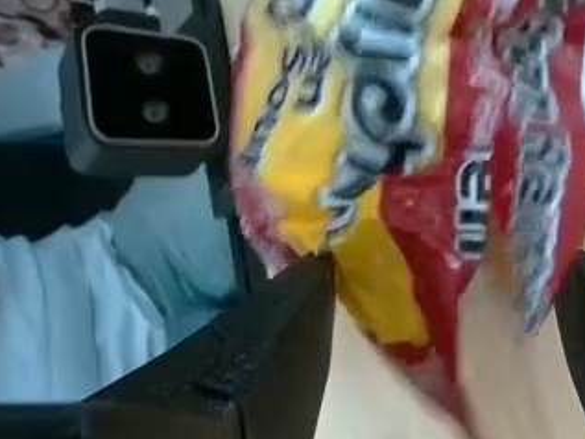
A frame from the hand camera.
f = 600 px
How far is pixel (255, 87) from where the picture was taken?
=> 0.106 m
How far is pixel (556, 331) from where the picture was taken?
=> 0.122 m
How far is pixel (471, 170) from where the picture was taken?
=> 0.090 m
